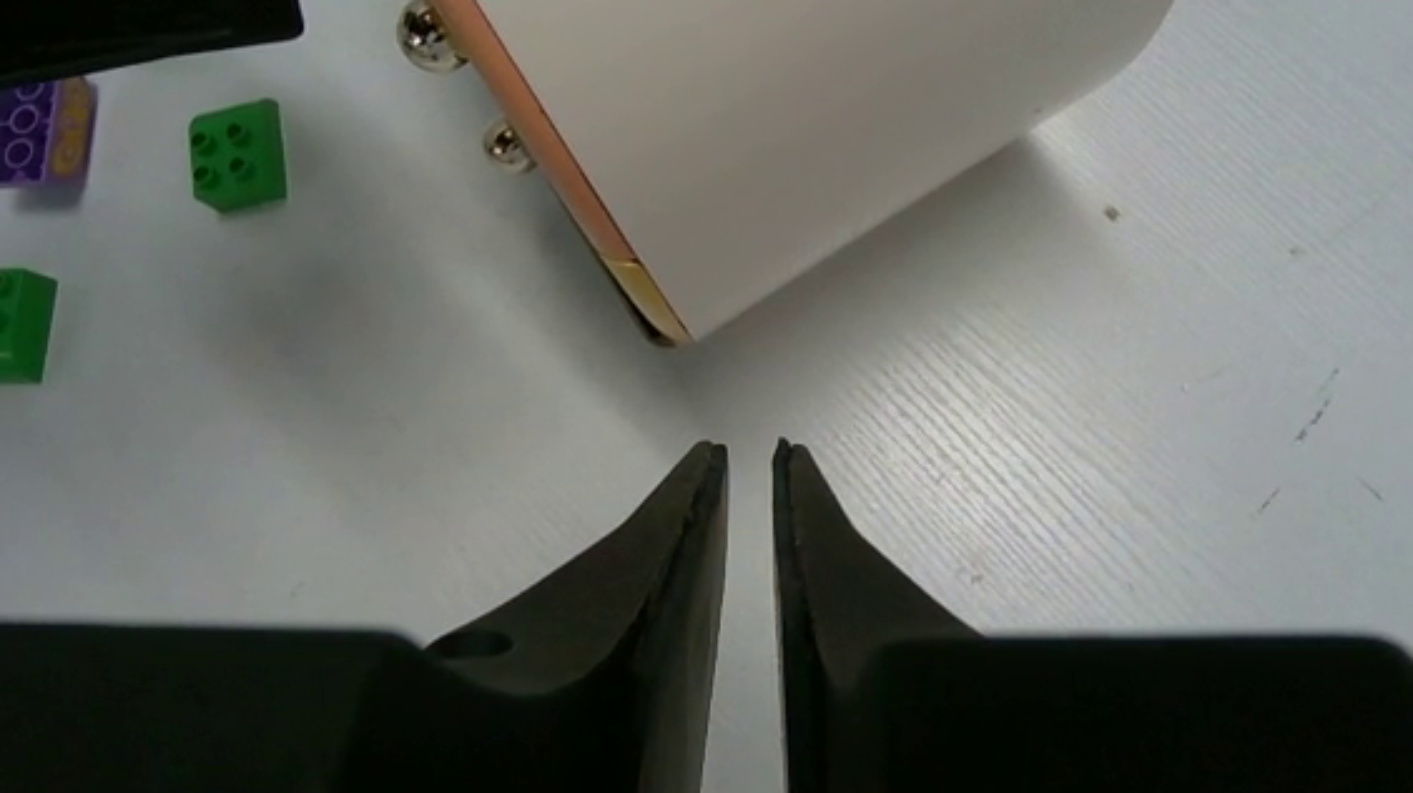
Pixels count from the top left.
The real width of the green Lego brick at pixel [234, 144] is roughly 4 centimetres.
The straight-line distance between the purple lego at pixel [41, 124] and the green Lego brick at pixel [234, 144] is 9 centimetres.
